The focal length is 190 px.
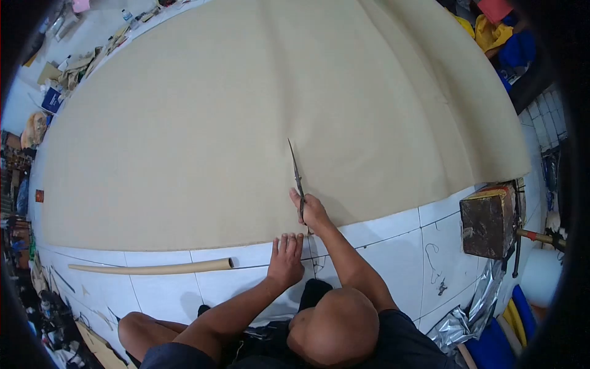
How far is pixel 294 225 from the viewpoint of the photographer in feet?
1.741

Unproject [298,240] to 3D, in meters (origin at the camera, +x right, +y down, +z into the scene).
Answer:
(0.038, 0.148, 0.500)

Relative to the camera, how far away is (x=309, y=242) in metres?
0.544

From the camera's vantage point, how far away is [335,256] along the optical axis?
1.300ft

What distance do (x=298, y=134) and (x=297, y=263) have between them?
37.5cm

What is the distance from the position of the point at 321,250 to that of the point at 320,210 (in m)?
0.161

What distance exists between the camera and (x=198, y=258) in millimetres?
562

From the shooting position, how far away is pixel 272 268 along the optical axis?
44.7cm

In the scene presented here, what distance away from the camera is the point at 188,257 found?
1.819 ft

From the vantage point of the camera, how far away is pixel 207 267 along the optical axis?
53.3 cm

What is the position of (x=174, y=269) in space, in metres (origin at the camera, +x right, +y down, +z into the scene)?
(-0.404, 0.305, 0.561)

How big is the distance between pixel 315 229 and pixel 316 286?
24.1 cm

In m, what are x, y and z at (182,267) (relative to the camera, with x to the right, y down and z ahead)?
(-0.362, 0.288, 0.556)

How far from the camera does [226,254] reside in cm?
55.4

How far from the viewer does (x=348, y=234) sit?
1.758ft

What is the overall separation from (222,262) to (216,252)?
56mm

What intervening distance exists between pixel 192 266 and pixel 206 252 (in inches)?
3.10
